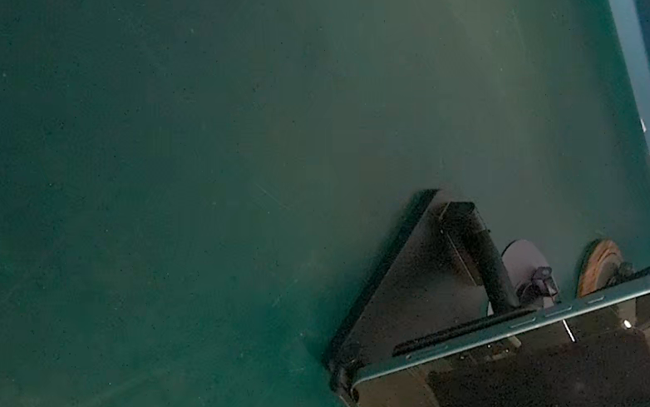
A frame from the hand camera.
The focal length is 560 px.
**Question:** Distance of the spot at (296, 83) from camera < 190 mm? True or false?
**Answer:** False.

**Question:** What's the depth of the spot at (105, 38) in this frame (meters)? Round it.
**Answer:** About 0.21 m.

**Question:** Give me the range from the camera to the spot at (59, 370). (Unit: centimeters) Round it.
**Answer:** It's roughly 19 cm from the lens.

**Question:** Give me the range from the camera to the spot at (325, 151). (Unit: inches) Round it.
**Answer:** It's about 10 in away.

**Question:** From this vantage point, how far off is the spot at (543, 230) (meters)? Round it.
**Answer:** Roughly 0.39 m from the viewpoint.

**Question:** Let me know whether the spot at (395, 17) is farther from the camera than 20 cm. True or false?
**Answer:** True.

